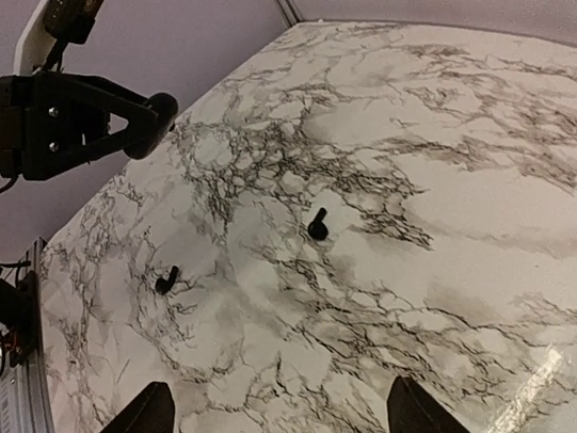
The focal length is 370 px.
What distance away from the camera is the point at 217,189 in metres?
0.425

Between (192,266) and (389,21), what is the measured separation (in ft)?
1.581

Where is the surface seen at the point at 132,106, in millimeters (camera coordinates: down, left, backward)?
(-67, 94, -201)

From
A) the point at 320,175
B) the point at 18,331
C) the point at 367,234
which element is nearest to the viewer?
the point at 367,234

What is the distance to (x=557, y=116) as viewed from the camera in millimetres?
263

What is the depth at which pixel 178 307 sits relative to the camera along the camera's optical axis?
329 mm

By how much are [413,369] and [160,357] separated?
21.5 centimetres

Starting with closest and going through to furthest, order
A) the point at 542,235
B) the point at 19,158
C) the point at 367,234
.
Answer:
the point at 19,158
the point at 542,235
the point at 367,234

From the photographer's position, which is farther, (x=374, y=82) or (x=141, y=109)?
(x=374, y=82)

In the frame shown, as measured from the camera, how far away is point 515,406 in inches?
6.25

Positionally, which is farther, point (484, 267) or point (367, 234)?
point (367, 234)

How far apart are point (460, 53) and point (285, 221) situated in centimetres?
29.7

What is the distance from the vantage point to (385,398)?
7.85 inches

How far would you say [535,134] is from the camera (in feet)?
0.868

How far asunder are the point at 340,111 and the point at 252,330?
0.878 ft

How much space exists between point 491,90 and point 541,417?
30.5 cm

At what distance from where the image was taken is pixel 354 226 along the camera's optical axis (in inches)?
11.70

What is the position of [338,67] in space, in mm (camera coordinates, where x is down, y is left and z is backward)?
(-211, -72, -491)

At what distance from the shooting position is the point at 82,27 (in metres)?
0.205

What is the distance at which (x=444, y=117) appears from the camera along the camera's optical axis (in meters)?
0.330

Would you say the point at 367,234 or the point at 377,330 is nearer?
the point at 377,330

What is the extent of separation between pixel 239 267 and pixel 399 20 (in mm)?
498

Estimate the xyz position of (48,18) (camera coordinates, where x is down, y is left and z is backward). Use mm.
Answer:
(-133, 160, -185)
